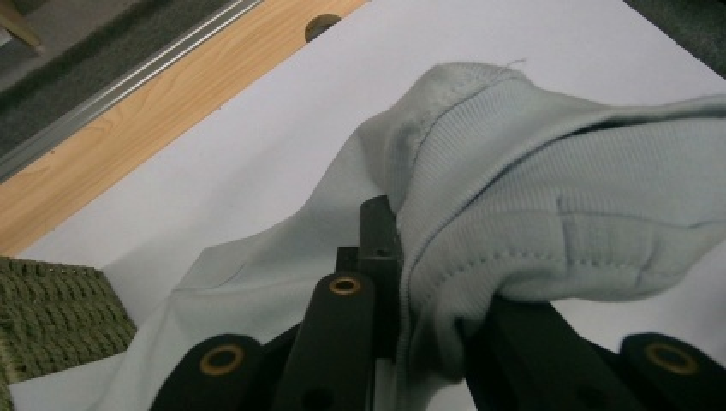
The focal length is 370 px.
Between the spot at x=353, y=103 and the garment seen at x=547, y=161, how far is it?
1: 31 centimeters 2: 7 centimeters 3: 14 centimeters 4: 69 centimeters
1

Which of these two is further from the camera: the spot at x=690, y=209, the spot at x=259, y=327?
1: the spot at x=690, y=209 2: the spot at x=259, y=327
2

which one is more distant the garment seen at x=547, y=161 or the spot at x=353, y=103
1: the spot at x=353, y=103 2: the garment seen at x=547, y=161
1

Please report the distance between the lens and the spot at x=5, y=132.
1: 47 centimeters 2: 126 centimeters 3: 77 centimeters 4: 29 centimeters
2

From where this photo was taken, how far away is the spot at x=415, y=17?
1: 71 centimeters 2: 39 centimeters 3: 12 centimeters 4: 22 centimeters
2

